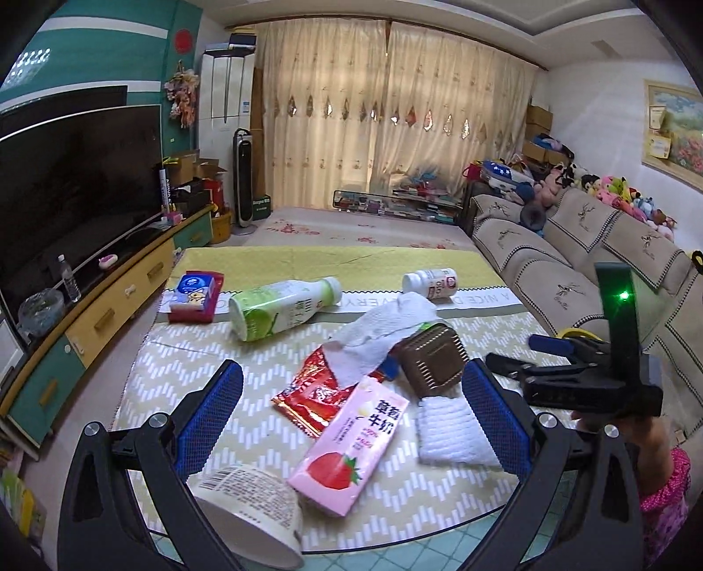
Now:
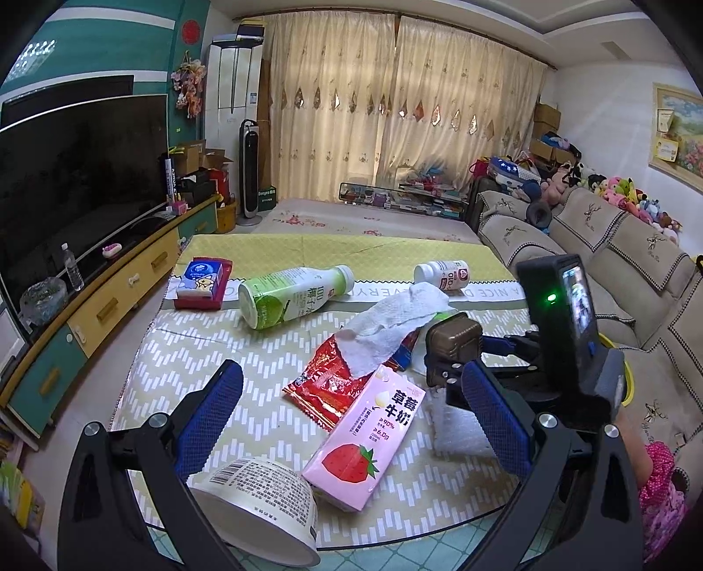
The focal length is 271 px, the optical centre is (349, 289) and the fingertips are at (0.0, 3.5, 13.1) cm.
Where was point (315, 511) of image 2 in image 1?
[299, 516]
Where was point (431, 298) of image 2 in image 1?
[417, 308]
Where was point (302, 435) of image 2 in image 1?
[290, 443]
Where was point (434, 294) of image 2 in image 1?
[420, 305]
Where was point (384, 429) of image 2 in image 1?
[367, 438]
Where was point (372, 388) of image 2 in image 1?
[355, 399]
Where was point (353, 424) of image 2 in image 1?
[337, 433]
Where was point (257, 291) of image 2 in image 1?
[246, 305]
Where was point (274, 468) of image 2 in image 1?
[259, 475]
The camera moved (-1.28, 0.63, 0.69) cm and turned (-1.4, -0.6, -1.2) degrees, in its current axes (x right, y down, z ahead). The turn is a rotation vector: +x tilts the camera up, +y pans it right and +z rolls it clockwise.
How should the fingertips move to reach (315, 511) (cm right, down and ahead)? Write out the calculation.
In image 1: (299, 516)
Lens distortion: too large to triangulate
Depth ~ 12.5 cm
Right of the camera ~ -2.1 cm
Down from the camera ~ 13.8 cm
From the fingertips = (right, down, depth) - fingertips = (-2.1, 13.8, 12.5) - (0.0, 3.5, 13.1) = (-2.1, 10.3, -0.6) cm
Would the fingertips close on that exact spot? no
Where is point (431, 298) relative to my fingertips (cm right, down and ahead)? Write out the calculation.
In image 1: (417, 308)
Lens distortion: too large to triangulate
Depth ~ 32.7 cm
Right of the camera ~ 10.3 cm
Down from the camera ~ 1.1 cm
From the fingertips = (right, down, depth) - fingertips = (10.3, 1.1, 32.7) - (0.0, 3.5, 13.1) = (10.3, -2.4, 19.6) cm
Would the fingertips close on that exact spot? no
